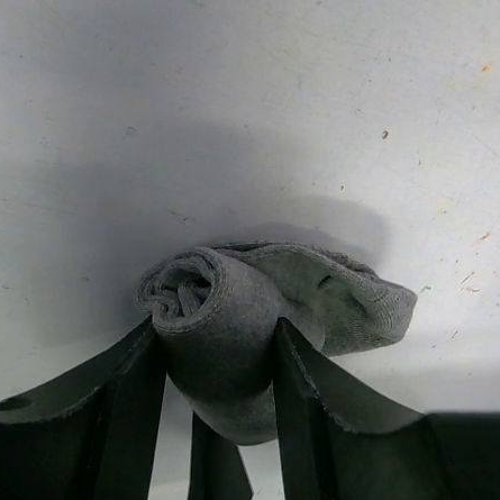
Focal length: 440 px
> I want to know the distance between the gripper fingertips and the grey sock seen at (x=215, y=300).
The separation between the fingertips and the grey sock seen at (x=215, y=300) measures 1.1 in.
